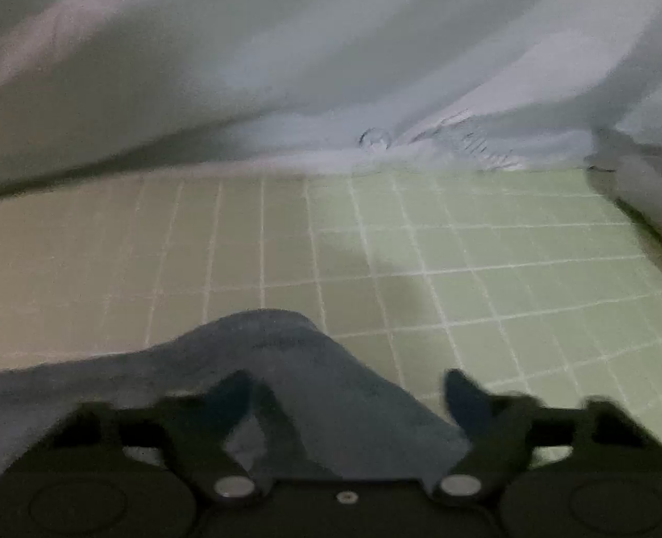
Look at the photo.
Seen from the camera, point [399, 99] lies at a depth of 33.2 centimeters.
Seen from the camera, point [377, 51] lies at a depth of 29.3 centimeters.
Seen from the camera, point [50, 277] lies at a depth of 25.1 centimeters.
